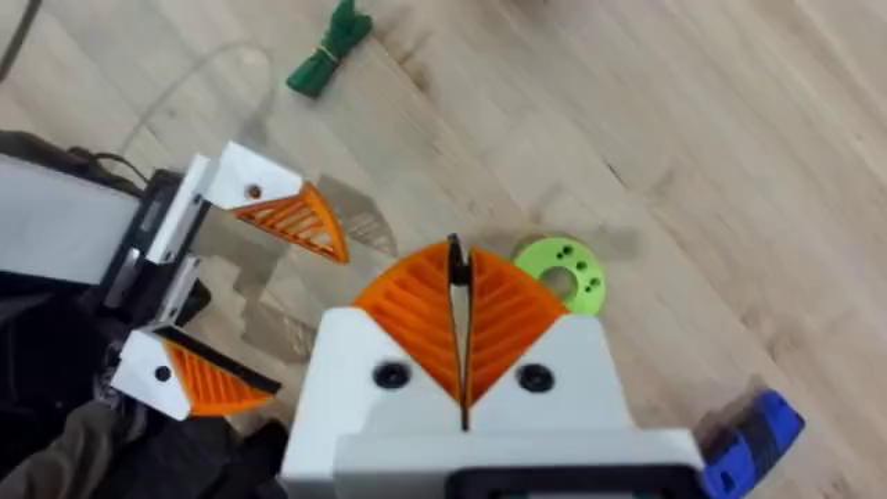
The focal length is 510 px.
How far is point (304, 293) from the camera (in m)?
0.498
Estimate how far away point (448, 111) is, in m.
0.486
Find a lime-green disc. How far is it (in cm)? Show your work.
Location: (556, 251)
Endpoints: (535, 242), (603, 299)
Span in the image = sqrt((603 - 535)^2 + (299 - 242)^2) = 89 px
True span ≈ 8.1 cm
Distance = focal length * true span / span in the image = 510 * 8.1 / 89 = 46.4 cm
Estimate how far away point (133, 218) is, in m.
0.306
